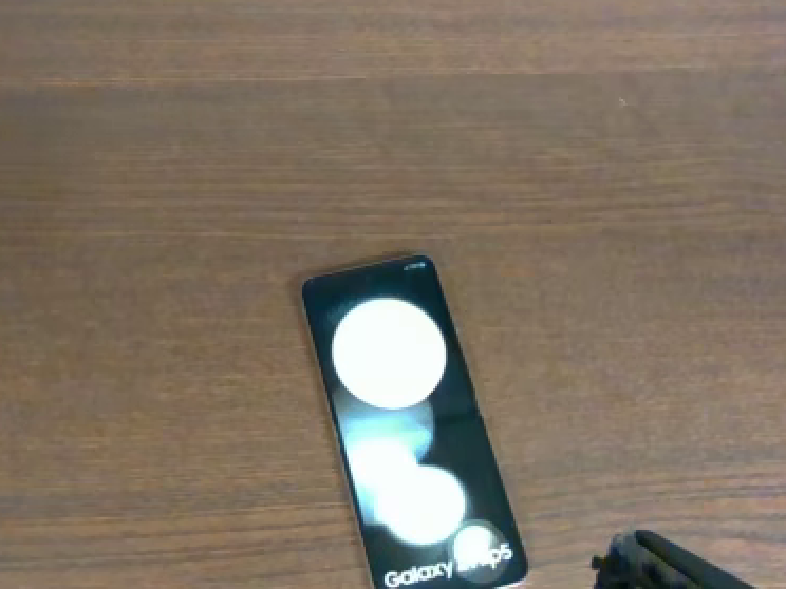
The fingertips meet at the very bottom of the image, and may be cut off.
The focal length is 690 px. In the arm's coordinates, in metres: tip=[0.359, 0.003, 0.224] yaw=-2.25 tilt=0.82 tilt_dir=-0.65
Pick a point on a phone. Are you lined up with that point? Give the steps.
Phone: at (408, 435)
Where the gripper would land if it went straight down: (307, 573)
Gap right in the picture ≈ 0.048 m
Gap up in the picture ≈ 0.063 m
Picture right, in the arm's axes = (cos(yaw), sin(yaw)) = (cos(-2.25), sin(-2.25)) = (-0.628, -0.778)
Picture up, in the arm's axes = (-sin(yaw), cos(yaw)) = (0.778, -0.628)
Move = gap right · picture right + gap up · picture up = 0.048 · (-0.628, -0.778) + 0.063 · (0.778, -0.628) = (0.019, -0.077) m
Goal = tip + move = (0.359, 0.003) + (0.019, -0.077) = (0.378, -0.074) m
Length of the move = √(0.019² + (-0.077)²) = 0.079 m
Lined up (within 0.02 m)? 0.079 ≥ 0.02, so no
